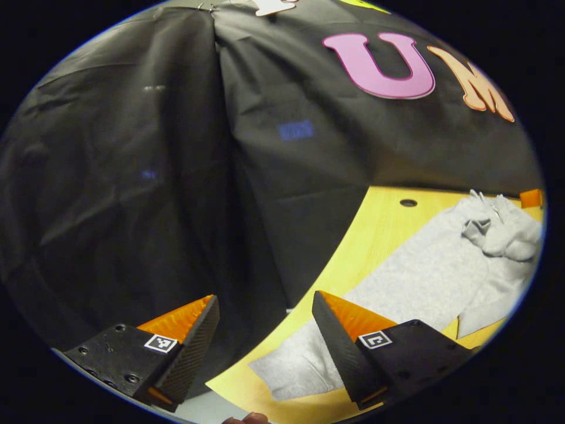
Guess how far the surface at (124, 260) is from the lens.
about 27.2 centimeters
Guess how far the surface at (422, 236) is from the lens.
about 28.1 centimeters
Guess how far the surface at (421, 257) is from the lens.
about 23.5 centimeters
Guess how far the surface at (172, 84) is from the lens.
about 31.0 centimeters
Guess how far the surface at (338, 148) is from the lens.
about 55.8 centimeters
